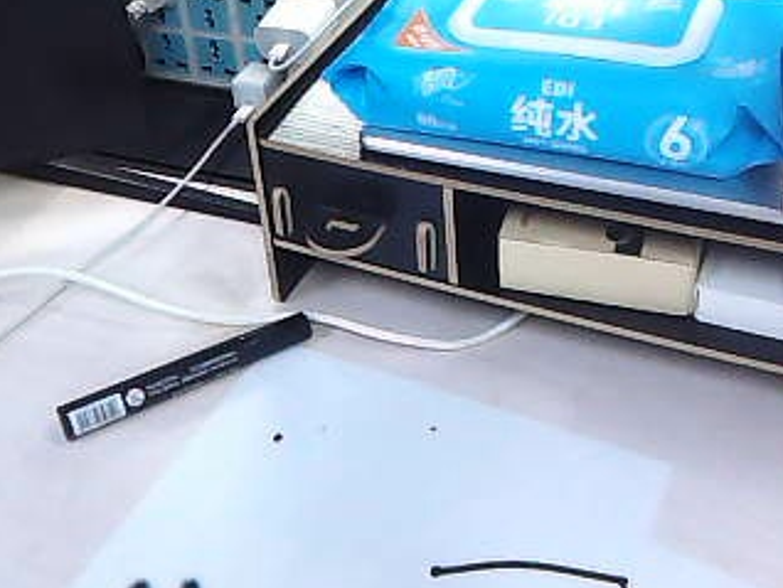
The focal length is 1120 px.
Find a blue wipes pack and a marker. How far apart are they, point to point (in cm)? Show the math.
Blue wipes pack: at (616, 60), depth ≈ 48.9 cm
Marker: at (102, 409), depth ≈ 55.9 cm
Difference across the image ≈ 28.9 cm
Depth difference = 55.9 - 48.9 = 7.0 cm
Total distance = √(difference across the image² + depth difference²) = √(28.9² + 7.0²) = 29.7 cm
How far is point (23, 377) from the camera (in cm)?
60.5
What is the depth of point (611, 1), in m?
0.531
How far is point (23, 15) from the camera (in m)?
0.639
